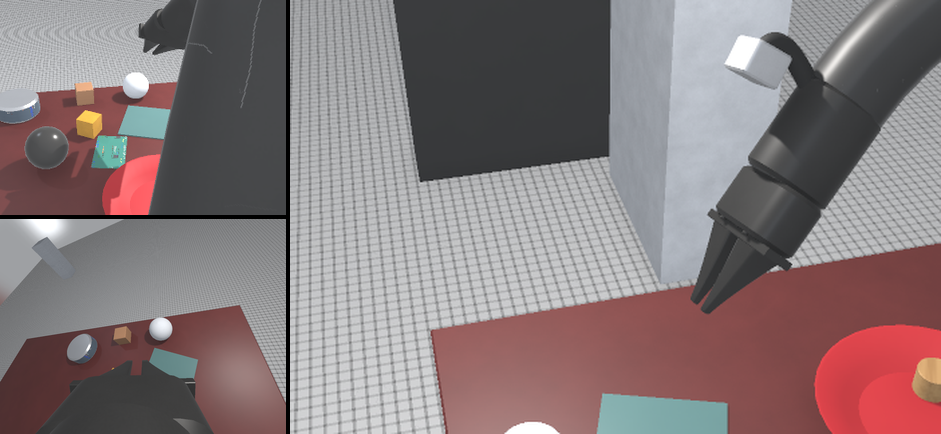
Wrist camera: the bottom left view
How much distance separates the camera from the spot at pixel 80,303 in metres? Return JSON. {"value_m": 2.007}
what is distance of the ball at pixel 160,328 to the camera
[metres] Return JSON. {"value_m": 0.280}
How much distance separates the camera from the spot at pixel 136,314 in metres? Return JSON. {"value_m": 1.457}
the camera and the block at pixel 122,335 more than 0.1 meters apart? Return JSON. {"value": true}
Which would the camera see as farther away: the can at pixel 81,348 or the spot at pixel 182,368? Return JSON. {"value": "can at pixel 81,348"}
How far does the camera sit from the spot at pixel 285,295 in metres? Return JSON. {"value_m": 1.008}
